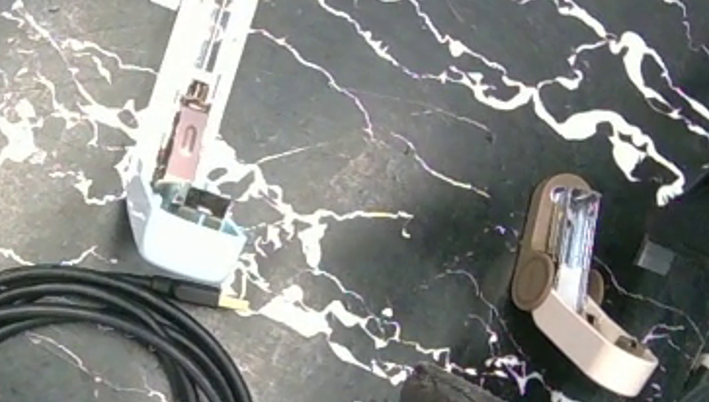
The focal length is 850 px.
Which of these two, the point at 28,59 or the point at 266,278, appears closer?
the point at 28,59

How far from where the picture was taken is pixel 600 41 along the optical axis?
0.436 metres

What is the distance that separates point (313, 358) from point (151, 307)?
0.074 m

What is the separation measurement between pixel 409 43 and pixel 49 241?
181mm

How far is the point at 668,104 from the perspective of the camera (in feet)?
1.467

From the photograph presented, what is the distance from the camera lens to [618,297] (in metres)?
0.421

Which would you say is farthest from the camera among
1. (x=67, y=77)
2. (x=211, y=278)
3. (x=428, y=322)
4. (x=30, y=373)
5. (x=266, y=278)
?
(x=428, y=322)

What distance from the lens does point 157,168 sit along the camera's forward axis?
31.9cm

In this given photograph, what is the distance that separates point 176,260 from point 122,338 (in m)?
0.113

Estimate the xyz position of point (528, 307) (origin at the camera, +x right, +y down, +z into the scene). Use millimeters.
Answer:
(73, 47, 392)

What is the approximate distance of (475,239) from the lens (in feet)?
1.298

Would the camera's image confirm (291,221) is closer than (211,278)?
No

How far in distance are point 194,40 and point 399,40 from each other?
3.82 inches

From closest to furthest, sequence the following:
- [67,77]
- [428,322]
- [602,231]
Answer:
[67,77]
[428,322]
[602,231]

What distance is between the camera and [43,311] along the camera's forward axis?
303 millimetres

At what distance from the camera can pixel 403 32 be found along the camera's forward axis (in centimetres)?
39.4

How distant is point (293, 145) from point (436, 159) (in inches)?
2.61

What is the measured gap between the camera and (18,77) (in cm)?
32.2

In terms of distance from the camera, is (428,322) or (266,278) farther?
(428,322)

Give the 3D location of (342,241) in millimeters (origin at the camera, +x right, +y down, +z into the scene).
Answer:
(-6, 17, 370)

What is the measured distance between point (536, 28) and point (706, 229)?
118 millimetres

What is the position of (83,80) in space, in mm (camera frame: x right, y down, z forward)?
(-109, -49, 333)

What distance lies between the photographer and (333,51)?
0.379 m
